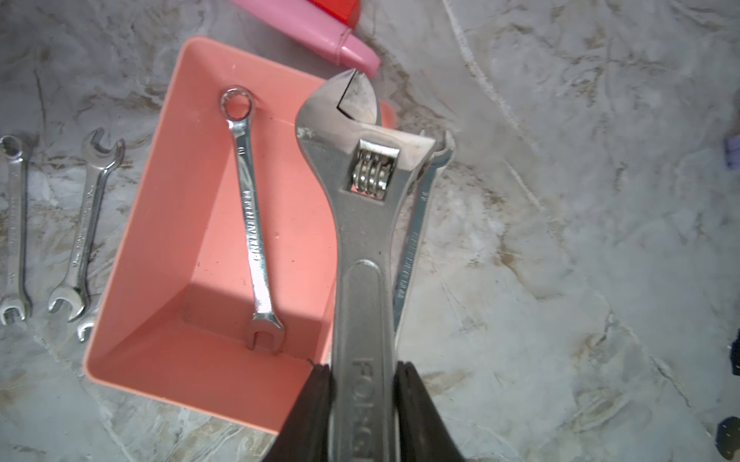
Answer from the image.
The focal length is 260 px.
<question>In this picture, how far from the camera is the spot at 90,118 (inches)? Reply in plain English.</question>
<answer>The z-distance from the camera to the spot at 90,118 is 10.1 inches.</answer>
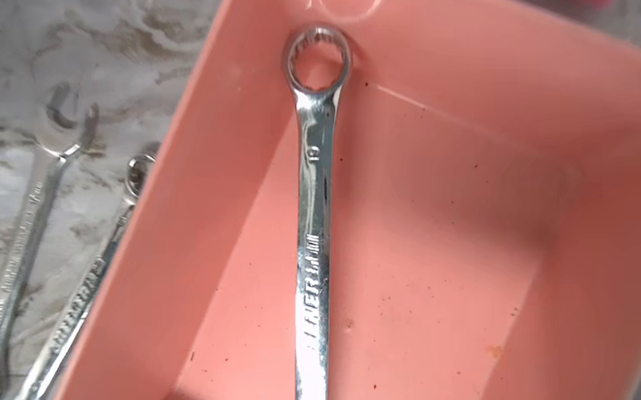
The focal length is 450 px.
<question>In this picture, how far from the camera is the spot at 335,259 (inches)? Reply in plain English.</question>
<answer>The z-distance from the camera to the spot at 335,259 is 8.6 inches.</answer>
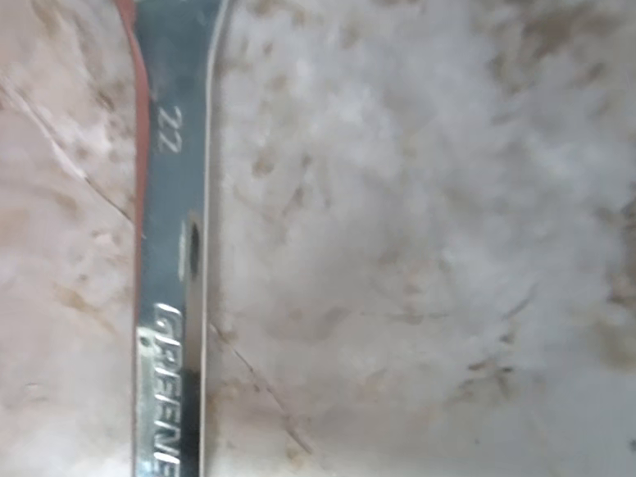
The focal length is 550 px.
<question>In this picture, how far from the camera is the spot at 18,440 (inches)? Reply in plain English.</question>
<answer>The z-distance from the camera to the spot at 18,440 is 4.8 inches.</answer>
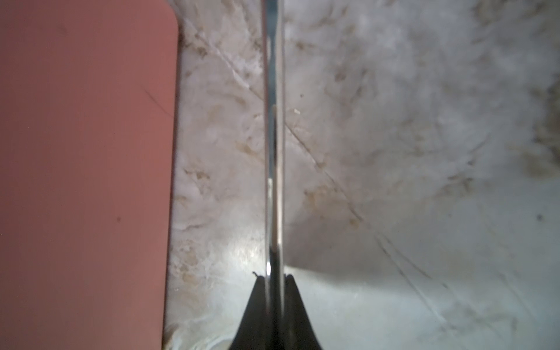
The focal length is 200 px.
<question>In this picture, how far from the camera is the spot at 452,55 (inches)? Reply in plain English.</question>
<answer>The z-distance from the camera to the spot at 452,55 is 3.0 inches.</answer>
